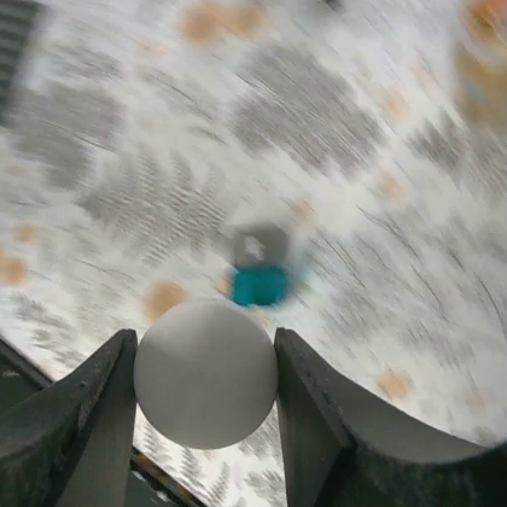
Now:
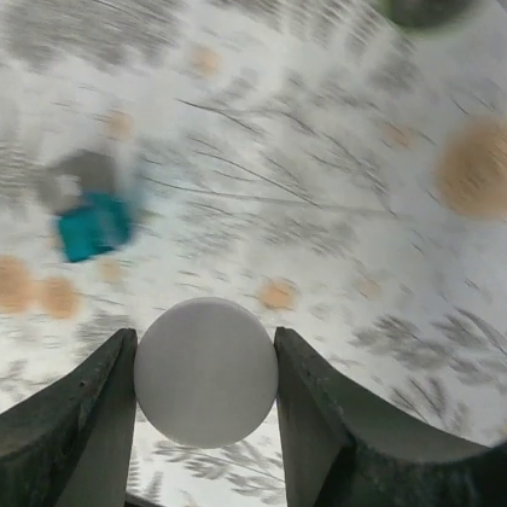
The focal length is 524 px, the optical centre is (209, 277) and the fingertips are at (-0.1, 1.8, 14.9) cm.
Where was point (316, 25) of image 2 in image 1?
[488, 189]
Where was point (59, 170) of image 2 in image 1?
[248, 233]
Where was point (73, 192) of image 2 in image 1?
[254, 253]
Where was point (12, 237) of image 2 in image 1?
[183, 270]
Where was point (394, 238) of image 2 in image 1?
out of view
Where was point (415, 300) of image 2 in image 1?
out of view
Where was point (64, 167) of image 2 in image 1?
[253, 232]
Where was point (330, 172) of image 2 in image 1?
[467, 300]
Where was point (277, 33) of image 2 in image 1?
[453, 184]
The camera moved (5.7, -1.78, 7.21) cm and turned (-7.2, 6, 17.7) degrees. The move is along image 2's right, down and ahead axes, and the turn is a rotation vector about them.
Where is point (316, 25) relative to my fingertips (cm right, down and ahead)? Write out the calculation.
In image 1: (488, 189)
Lens distortion: small
With the camera's turn undone = (488, 189) rotated by (7.2, -6, -17.7) degrees = (382, 53)
Shift in x = 382 - 316 = 66 px
Pixels from centre = 382 - 209 = 173 px
Depth = (focal length × move right - pixels from centre × move ahead) / shift = (524 × 5.7 - 173 × 7.21) / 66 = (2986.8 - 1247.33) / 66 = 1739.47 / 66 = 26.4 cm
Right of the camera ≈ 5.5 cm
Down from the camera ≈ -12.8 cm
Offset = (right, down, depth) - fingertips = (5.5, -12.8, 26.4) - (-0.1, 1.8, 14.9) = (5.6, -14.6, 11.5) cm
Between the fingers? no
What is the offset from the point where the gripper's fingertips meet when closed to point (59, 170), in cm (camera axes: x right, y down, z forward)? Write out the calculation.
In image 1: (248, 233)
Lens distortion: small
With the camera's turn undone = (248, 233) rotated by (7.2, -6, -17.7) degrees = (168, 165)
Shift in x = 168 - 59 = 109 px
Pixels from centre = 168 - 209 = -41 px
Depth = (focal length × move right - pixels from centre × move ahead) / shift = (524 × 5.7 - (-41) × 7.21) / 109 = (2986.8 - (-295.61)) / 109 = 3282.41 / 109 = 30.1 cm
Right of the camera = (x - centre x) × depth / focal length = (59 - 209) × 30.1 / 524 = -8.6 cm
Down from the camera = (y - centre y) × depth / focal length = (170 - 277) × 30.1 / 524 = -6.1 cm
Offset = (right, down, depth) - fingertips = (-8.6, -6.1, 30.1) - (-0.1, 1.8, 14.9) = (-8.5, -7.9, 15.2) cm
Between the fingers? no
